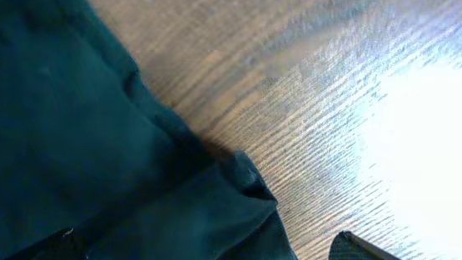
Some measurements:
the cloth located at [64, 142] approach depth from the fingertips:
5 cm
the cloth lateral offset from jaws:
7 cm left
